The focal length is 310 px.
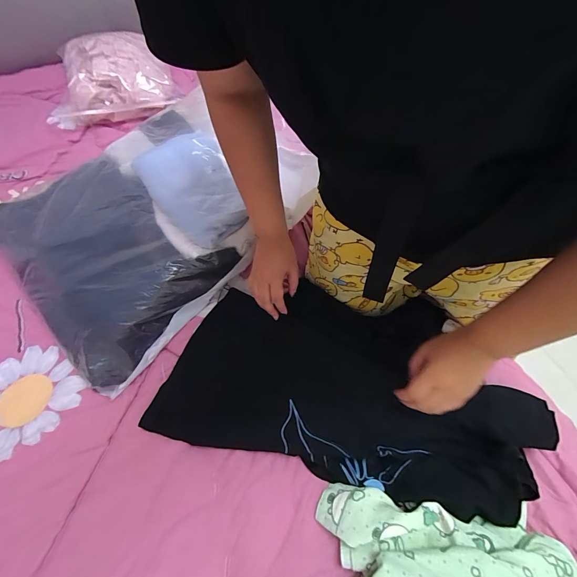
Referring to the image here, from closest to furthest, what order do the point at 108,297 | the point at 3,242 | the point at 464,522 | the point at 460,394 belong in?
the point at 460,394 → the point at 464,522 → the point at 108,297 → the point at 3,242

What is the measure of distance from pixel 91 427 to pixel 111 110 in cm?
76.2

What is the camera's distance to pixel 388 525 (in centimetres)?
39.4

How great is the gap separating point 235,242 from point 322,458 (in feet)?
1.26

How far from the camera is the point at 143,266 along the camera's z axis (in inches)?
20.53

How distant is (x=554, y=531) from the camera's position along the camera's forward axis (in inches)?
17.15

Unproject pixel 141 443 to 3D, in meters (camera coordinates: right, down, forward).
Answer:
(-0.225, 0.237, 0.478)

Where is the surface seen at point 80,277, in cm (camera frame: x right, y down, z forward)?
(-34.3, -1.8, 51.2)

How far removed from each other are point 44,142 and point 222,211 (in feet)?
1.98

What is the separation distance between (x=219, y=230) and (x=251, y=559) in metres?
0.49

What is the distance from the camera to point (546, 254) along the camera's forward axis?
14.87 inches

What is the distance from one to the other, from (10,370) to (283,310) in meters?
0.48

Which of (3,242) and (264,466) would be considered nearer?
(264,466)

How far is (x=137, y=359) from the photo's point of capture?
52.8cm

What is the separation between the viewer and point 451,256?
33.9 cm

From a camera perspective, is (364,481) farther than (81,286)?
No

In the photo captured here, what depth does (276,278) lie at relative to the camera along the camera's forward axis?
500 mm

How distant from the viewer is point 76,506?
448mm

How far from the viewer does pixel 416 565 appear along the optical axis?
1.177 ft

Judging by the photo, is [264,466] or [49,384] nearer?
[264,466]

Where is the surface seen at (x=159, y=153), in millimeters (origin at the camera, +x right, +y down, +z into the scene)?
(-245, -256, 591)

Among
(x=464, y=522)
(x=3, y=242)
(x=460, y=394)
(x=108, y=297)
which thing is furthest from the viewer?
(x=3, y=242)

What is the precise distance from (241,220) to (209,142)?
164 millimetres
